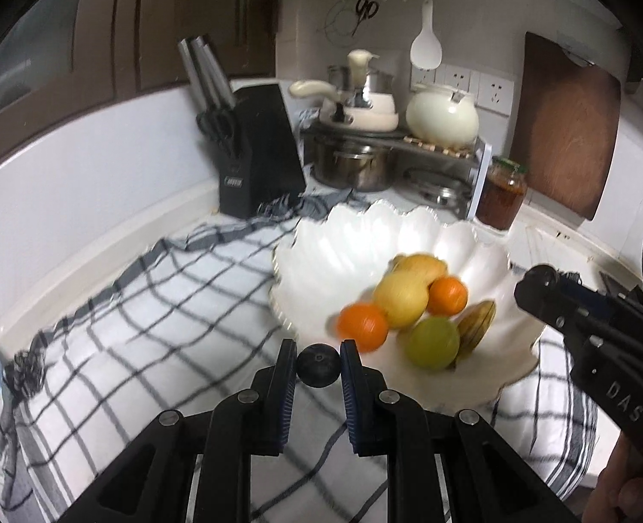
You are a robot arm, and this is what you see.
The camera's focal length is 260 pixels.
> If I drew a straight line from the spot at pixel 268,498 to the spot at pixel 271,449, how long would it be? (Unit: millimetres)
About 143 millimeters.
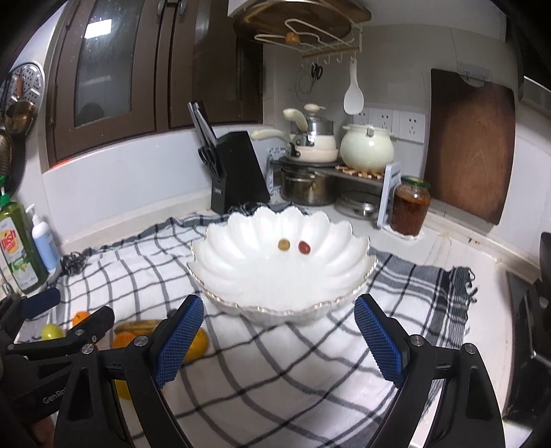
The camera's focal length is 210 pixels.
> If I drew a straight line from the spot at pixel 401,160 to the spot at pixel 247,334, how long would it be? (Unit: millimetres)
About 633 millimeters.
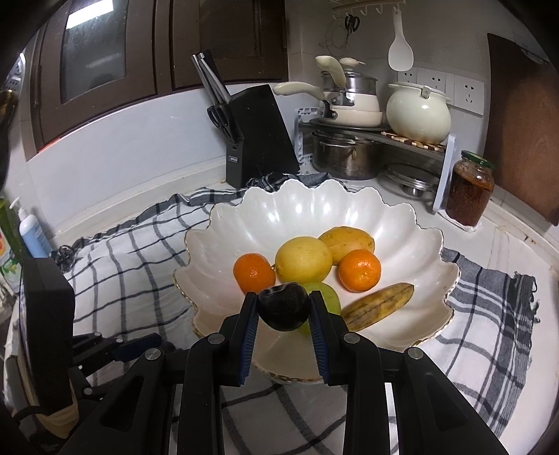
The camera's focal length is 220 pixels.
> If I drew a straight line from the spot at pixel 429,195 to the spot at pixel 298,136, how long would it be? (Unit: millimetres)
About 378 millimeters.
